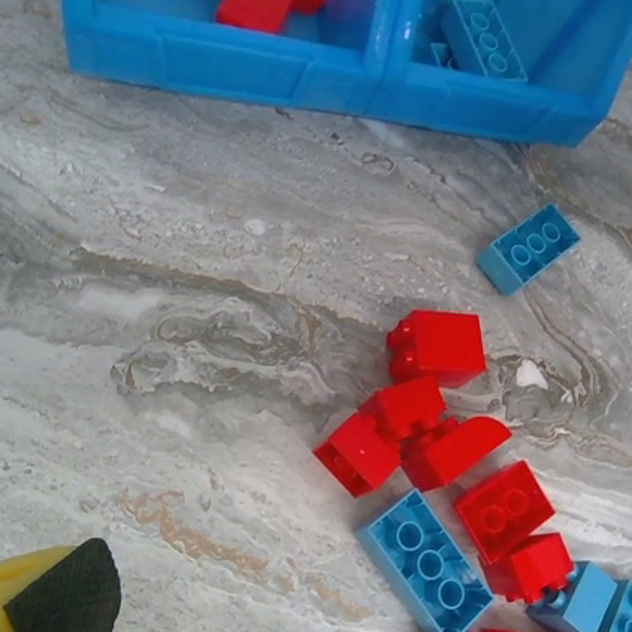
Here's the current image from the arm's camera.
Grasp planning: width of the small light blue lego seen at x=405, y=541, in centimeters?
roughly 3.5 centimeters
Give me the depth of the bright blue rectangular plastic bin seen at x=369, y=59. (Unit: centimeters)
Close to 30.5 centimeters.
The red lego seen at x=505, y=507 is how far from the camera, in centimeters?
29.2 centimeters, roughly.
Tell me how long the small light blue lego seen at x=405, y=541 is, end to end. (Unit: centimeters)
It's about 6.3 centimeters long.
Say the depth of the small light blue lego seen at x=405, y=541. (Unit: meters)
0.276 meters.
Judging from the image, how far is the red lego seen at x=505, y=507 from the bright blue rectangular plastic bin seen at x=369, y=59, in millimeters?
Around 241 millimeters, point to point.
